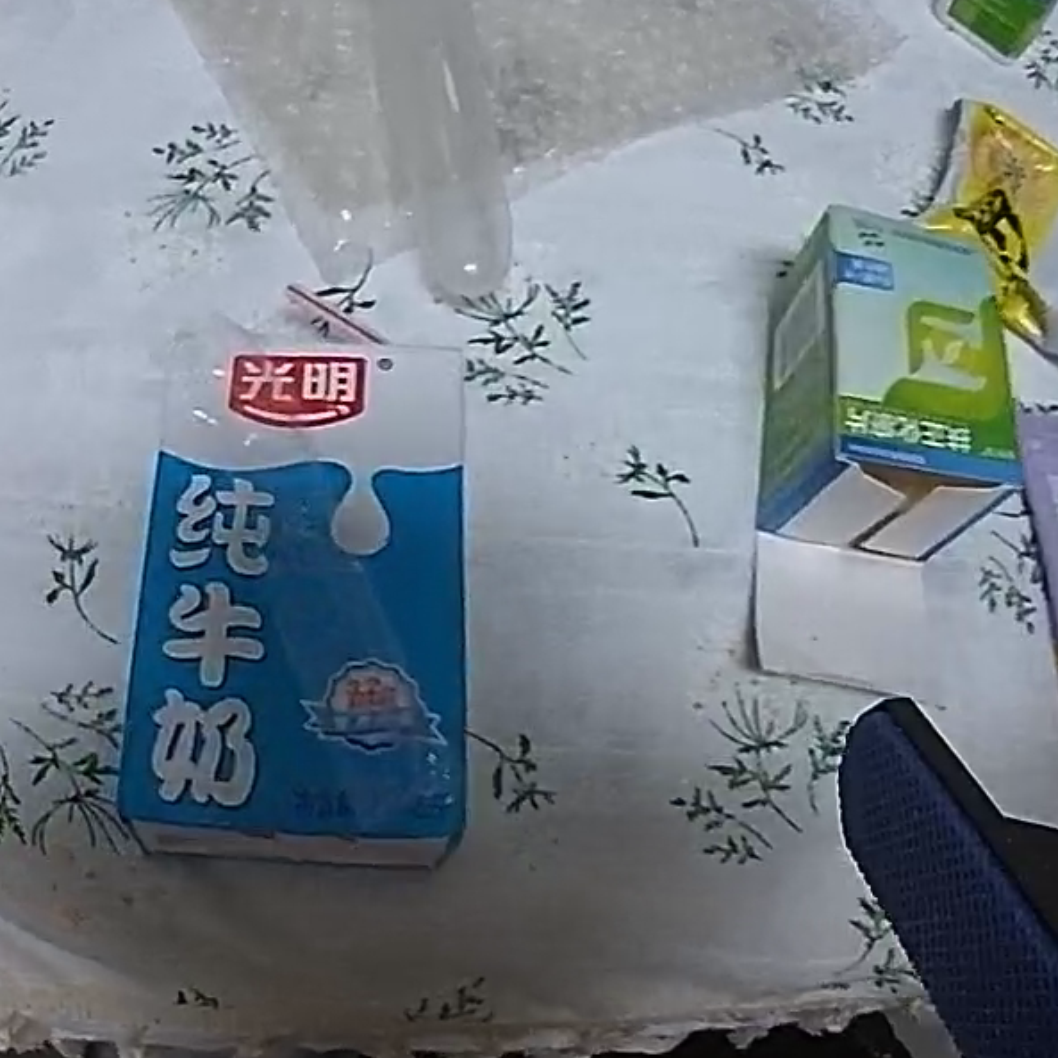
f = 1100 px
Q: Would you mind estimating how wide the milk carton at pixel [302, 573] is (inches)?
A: 2.5 in.
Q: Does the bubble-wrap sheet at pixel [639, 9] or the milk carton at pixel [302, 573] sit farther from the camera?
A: The bubble-wrap sheet.
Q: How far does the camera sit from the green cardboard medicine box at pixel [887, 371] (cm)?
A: 23.7 cm.
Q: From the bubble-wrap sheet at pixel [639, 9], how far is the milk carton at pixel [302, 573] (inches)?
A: 9.9 in.
